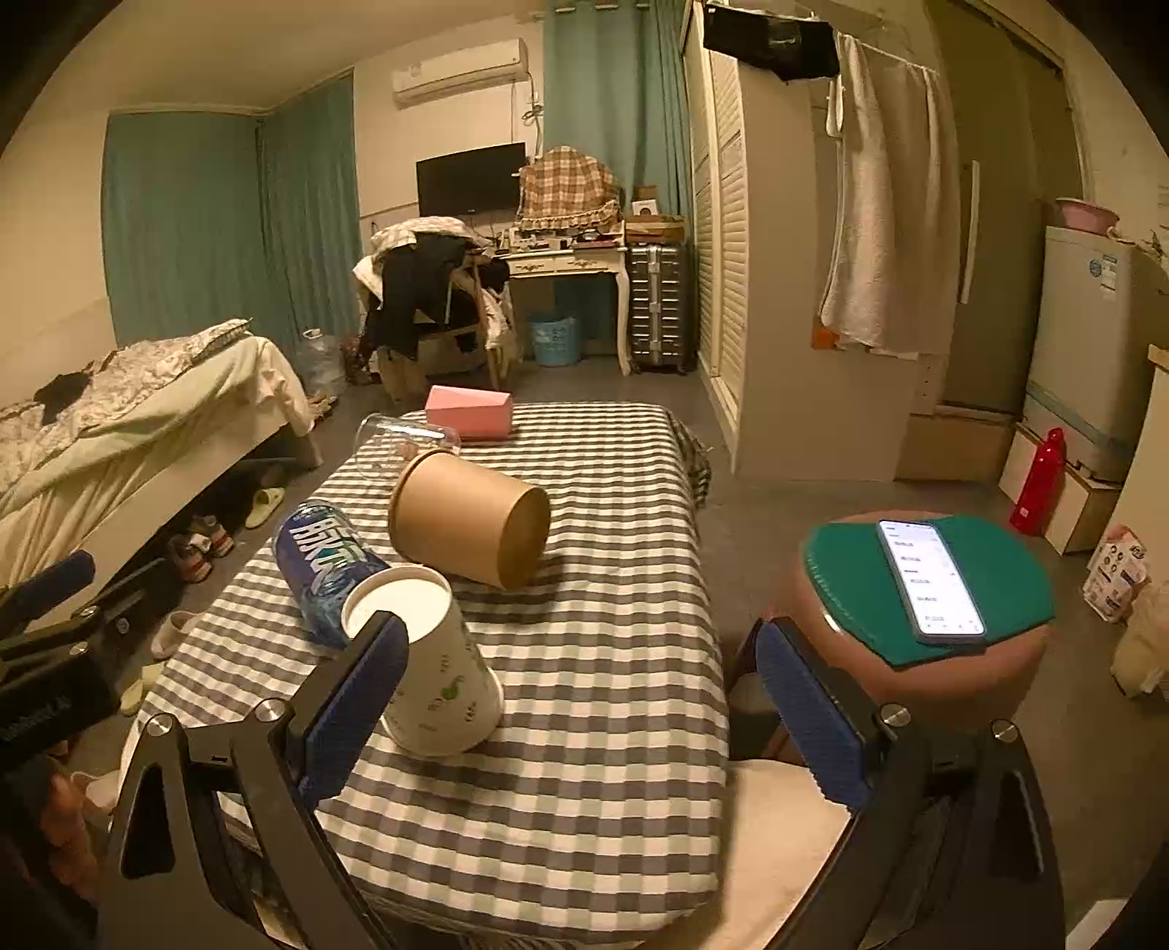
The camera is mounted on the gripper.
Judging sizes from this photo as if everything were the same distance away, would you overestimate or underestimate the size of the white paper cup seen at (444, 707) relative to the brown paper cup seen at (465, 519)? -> Overestimate.
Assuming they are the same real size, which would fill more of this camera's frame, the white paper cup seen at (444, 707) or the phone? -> The white paper cup.
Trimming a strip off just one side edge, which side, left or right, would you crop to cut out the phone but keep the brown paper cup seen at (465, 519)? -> Right.
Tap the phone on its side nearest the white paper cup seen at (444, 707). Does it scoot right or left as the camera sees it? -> Right.
